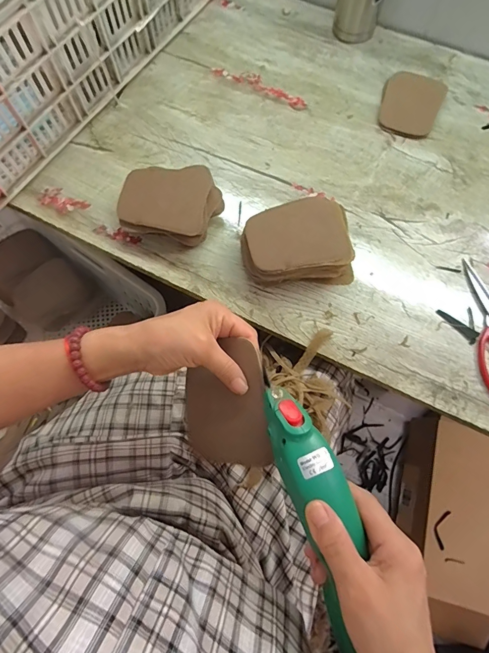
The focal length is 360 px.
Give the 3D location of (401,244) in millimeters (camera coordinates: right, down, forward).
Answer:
(219, -114, 503)

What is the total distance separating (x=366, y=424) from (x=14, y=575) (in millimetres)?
881

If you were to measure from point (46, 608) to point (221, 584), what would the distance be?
0.119 m

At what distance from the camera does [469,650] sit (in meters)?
0.709

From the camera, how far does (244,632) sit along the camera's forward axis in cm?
23.8

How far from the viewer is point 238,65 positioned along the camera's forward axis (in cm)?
62.3

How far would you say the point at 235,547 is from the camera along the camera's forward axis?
342mm

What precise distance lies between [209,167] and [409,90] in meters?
0.347

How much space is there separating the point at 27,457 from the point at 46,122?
18.98 inches

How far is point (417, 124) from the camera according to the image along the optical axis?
56.6cm

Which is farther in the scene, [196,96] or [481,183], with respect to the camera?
[196,96]

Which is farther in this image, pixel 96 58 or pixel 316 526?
pixel 96 58

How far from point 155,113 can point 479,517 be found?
996 mm

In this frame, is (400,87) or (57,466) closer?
(57,466)

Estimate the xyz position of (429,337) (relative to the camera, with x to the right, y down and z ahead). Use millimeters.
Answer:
(234, 14, 455)

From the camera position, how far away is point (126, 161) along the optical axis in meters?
0.547

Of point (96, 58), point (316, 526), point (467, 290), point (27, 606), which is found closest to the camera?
point (27, 606)

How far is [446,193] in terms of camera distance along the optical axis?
533 mm

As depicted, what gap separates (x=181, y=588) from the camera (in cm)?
22.9

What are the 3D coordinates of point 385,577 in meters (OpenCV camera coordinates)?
(0.091, 0.162, 0.233)

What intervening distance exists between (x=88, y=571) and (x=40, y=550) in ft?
0.102

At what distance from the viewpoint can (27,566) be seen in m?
0.200

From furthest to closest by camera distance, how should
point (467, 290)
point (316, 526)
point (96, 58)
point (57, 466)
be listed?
point (96, 58) → point (467, 290) → point (57, 466) → point (316, 526)
